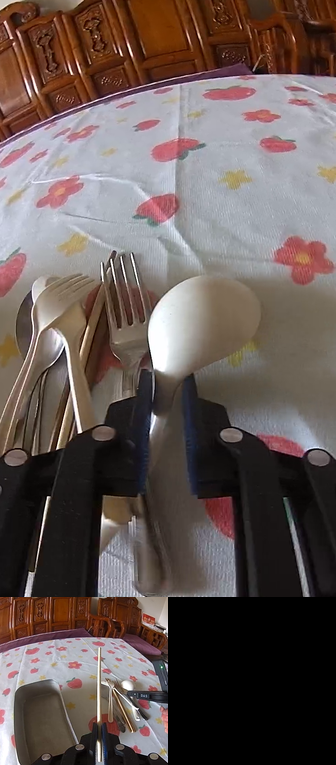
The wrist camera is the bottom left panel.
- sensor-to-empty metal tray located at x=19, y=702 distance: 249 mm.
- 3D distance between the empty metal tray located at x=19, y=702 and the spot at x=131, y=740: 306 mm.
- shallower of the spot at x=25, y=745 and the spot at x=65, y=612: The spot at x=25, y=745.
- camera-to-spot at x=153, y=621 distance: 1358 mm.
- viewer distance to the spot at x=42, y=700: 295 mm.
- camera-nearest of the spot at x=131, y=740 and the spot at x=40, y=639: The spot at x=131, y=740.
